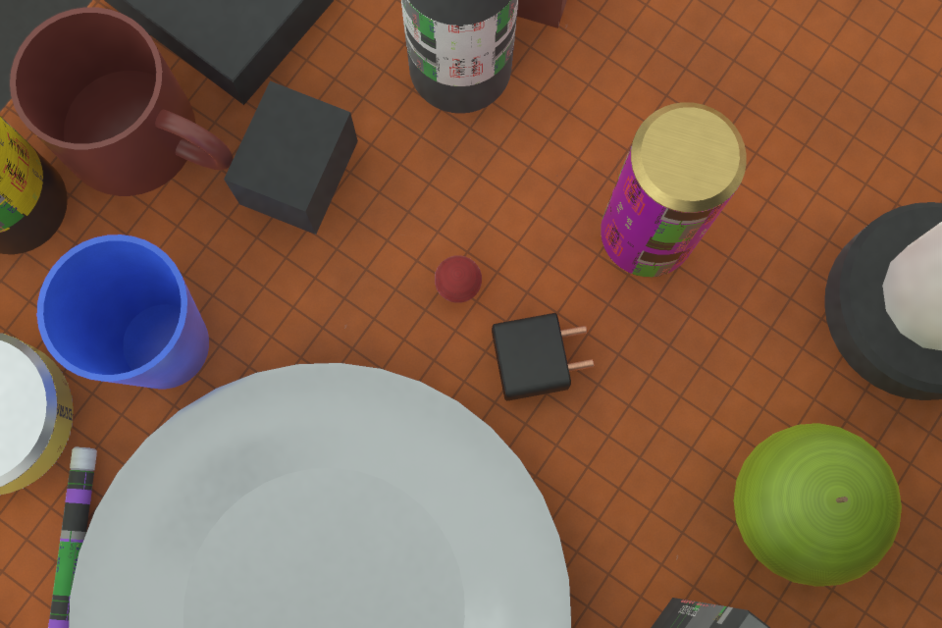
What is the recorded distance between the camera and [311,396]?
0.64 meters

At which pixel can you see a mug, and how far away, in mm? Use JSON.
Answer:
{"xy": [103, 95], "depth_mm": 685}

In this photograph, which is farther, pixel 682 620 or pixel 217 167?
pixel 217 167

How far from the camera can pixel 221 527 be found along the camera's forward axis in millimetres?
635

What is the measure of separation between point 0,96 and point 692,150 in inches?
53.84

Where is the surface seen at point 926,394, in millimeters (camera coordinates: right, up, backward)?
(242, -43, -633)

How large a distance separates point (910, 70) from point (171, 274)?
0.44m

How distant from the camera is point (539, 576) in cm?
61.7

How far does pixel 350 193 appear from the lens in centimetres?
67.7

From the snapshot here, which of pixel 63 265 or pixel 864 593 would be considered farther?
pixel 864 593

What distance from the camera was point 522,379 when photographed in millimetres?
635

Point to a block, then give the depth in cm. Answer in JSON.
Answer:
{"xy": [292, 157], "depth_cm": 63.4}

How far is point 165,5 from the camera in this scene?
2.173 ft

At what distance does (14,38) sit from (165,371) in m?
1.27

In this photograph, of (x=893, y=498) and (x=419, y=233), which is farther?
(x=419, y=233)

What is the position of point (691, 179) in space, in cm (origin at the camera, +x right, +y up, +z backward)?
(10.0, 6.1, -54.0)

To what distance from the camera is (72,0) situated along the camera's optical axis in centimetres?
168.9

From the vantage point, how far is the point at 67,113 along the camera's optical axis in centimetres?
68.2

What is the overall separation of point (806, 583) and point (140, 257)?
367 millimetres
